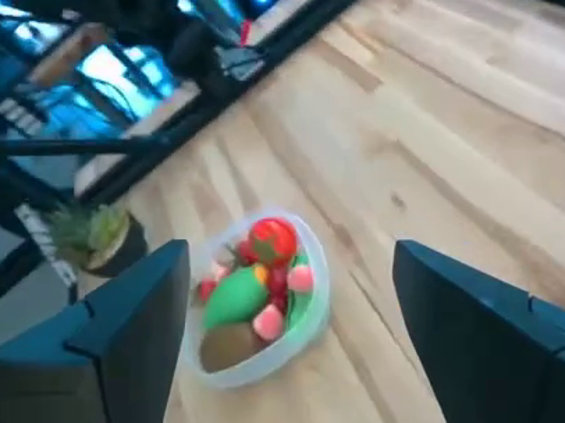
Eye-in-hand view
the red tomato @ (273, 234) span across:
4.7cm
